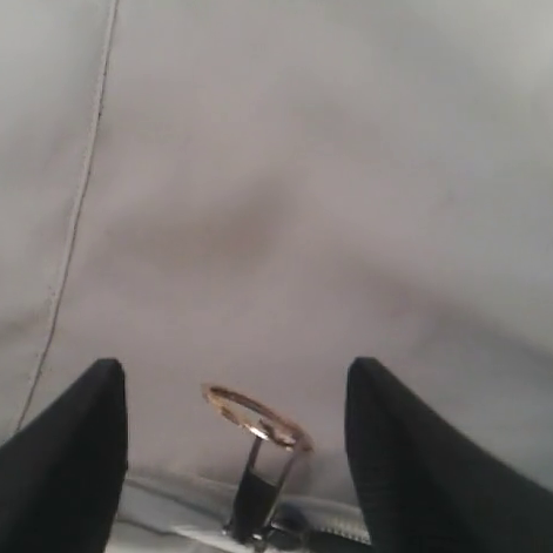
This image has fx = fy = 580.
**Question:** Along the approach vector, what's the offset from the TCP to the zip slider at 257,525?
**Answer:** 47 mm forward.

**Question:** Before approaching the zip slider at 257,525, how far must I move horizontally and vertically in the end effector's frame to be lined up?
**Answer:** 8 mm right, 82 mm down.

